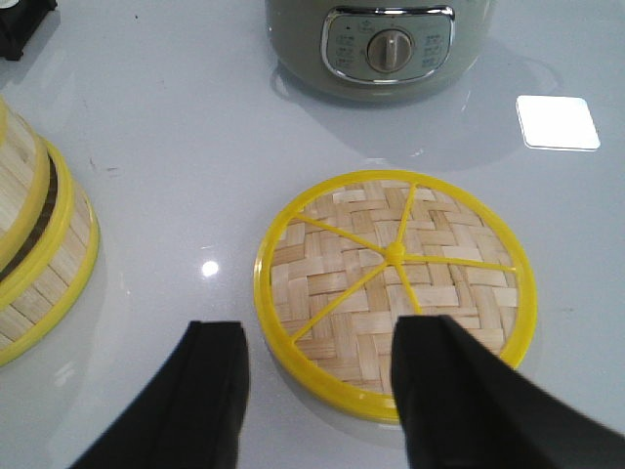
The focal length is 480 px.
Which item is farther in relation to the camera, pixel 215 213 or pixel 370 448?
pixel 215 213

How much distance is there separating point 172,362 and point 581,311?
38.9cm

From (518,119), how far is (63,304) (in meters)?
0.476

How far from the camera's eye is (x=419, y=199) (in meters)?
0.424

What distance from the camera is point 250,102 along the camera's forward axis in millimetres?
545

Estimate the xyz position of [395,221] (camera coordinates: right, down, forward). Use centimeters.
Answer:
(7.2, -0.2, 40.1)

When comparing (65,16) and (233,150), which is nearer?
(233,150)

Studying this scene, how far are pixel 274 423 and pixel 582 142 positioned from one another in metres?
0.413

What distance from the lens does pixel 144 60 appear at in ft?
1.944

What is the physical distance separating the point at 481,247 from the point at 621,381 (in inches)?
5.37

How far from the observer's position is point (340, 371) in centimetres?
33.8

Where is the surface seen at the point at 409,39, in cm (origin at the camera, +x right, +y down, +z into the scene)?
(9.2, -16.8, 44.2)

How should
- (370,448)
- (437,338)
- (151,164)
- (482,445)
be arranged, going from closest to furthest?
(482,445), (437,338), (370,448), (151,164)

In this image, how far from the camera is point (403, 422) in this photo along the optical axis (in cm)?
9.9

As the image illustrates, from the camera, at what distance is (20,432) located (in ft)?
1.110

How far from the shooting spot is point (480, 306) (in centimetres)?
36.2

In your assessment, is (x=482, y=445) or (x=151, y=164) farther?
(x=151, y=164)

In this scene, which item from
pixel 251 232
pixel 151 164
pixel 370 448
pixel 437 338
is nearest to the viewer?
pixel 437 338

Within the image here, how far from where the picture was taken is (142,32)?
62.7cm

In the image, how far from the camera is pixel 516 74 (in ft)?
1.863

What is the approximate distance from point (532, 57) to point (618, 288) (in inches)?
12.46

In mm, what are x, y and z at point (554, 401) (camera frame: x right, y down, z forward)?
(37, 27, 74)

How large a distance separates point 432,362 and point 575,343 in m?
0.341
